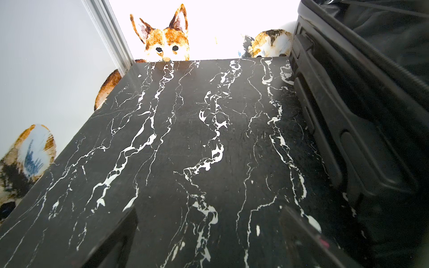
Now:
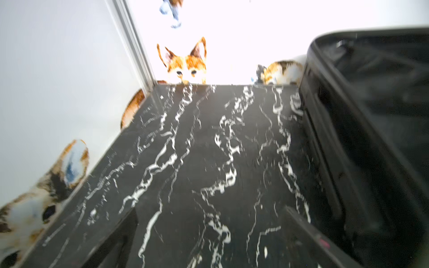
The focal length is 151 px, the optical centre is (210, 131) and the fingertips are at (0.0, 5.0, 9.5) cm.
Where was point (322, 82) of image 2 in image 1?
[316, 38]
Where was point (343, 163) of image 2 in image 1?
[346, 117]
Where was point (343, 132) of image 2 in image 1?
[342, 85]
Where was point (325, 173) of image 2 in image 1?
[322, 138]
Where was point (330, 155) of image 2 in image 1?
[328, 112]
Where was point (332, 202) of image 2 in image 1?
[330, 167]
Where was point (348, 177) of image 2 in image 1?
[353, 131]
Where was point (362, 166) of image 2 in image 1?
[368, 118]
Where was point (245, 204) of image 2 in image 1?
[234, 181]
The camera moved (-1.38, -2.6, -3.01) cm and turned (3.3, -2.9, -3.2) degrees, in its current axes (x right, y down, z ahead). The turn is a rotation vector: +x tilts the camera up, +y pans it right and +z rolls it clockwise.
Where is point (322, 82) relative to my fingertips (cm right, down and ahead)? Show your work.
In image 1: (316, 38)
Lens distortion: small
With the camera's turn undone = (316, 38) rotated by (-3.3, 2.9, 3.2) degrees = (329, 53)
Parallax in y = 53 - 82 = -29 px
Pixels from centre = 53 - 131 = -78 px
Depth = (focal length · move down - pixels from centre · move ahead) / parallax = (151 · (-2.6) - (-78) · (-3.01)) / (-29) = (-392.6 - 234.78) / (-29) = -627.38 / (-29) = 21.6 cm
Right of the camera ≈ 16.1 cm
Down from the camera ≈ -6.6 cm
From the fingertips = (right, down, depth) - fingertips = (16.1, -6.6, 21.6) - (0.0, 5.0, 9.5) = (16.1, -11.6, 12.1) cm
Is that point where the fingertips would close? no
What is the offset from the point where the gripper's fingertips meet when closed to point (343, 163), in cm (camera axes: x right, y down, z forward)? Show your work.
In image 1: (346, 117)
Lens distortion: small, but non-square pixels can throw off triangulation
Estimated depth ≈ 14.1 cm
Right of the camera ≈ 12.6 cm
Down from the camera ≈ 2.9 cm
From the fingertips = (right, down, depth) - fingertips = (12.6, 2.9, 14.1) - (0.0, 5.0, 9.5) = (12.6, -2.1, 4.6) cm
Is that point where the fingertips would close? no
